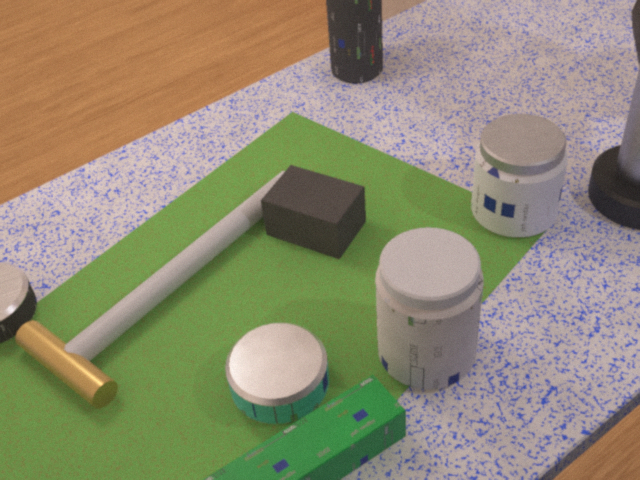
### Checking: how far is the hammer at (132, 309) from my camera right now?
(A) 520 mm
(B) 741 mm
B

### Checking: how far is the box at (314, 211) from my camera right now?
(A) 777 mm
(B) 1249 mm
A

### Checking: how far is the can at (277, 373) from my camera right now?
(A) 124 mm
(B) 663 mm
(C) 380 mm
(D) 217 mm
B

